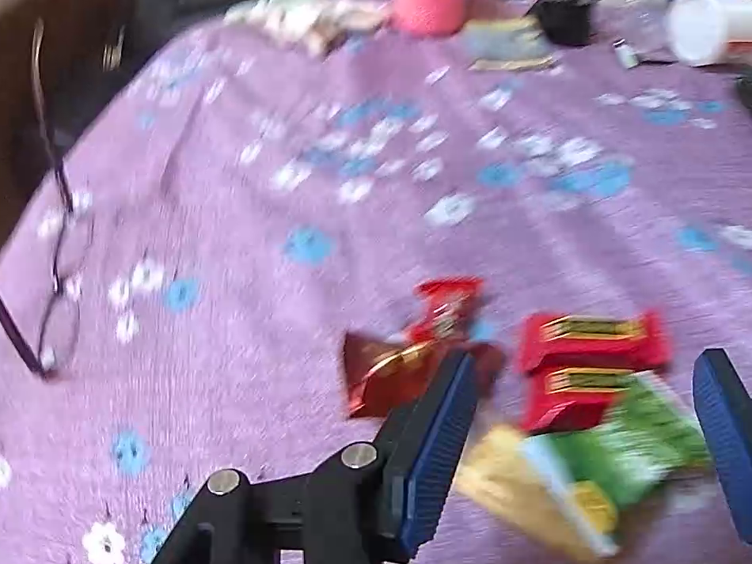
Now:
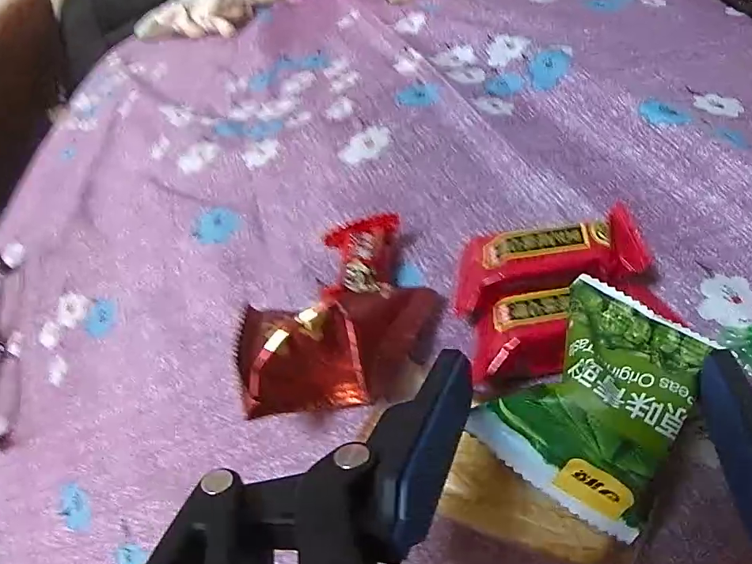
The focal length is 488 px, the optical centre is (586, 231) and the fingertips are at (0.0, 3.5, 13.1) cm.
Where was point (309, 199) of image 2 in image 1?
[399, 245]
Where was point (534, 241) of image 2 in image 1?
[584, 326]
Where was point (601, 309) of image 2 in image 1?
[635, 389]
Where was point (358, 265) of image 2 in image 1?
[444, 315]
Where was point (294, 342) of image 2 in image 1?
[398, 369]
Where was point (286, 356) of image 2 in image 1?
[386, 377]
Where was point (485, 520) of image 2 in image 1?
[520, 519]
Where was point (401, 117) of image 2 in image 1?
[484, 191]
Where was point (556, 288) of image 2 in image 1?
[597, 367]
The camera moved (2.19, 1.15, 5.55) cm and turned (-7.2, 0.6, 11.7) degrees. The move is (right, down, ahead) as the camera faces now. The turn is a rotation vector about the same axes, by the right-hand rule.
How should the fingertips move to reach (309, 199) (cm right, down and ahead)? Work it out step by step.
In image 1: (399, 245)
Lens distortion: too large to triangulate
Depth by eye ≈ 19.7 cm
Right of the camera ≈ -12.6 cm
Down from the camera ≈ -1.5 cm
Offset = (right, down, depth) − fingertips = (-12.6, -1.5, 19.7) − (0.0, 3.5, 13.1) = (-12.6, -5.0, 6.6) cm
Between the fingers? no
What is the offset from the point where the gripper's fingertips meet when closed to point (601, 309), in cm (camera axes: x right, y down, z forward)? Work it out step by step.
In image 1: (635, 389)
Lens distortion: too large to triangulate
Depth by eye ≈ 12.0 cm
Right of the camera = (x − centre x) × depth ÷ focal length = (601 − 586) × 12.0 ÷ 488 = 0.4 cm
Down from the camera = (y − centre y) × depth ÷ focal length = (309 − 231) × 12.0 ÷ 488 = 1.9 cm
Offset = (right, down, depth) − fingertips = (0.4, 1.9, 12.0) − (0.0, 3.5, 13.1) = (0.4, -1.6, -1.1) cm
Between the fingers? maybe
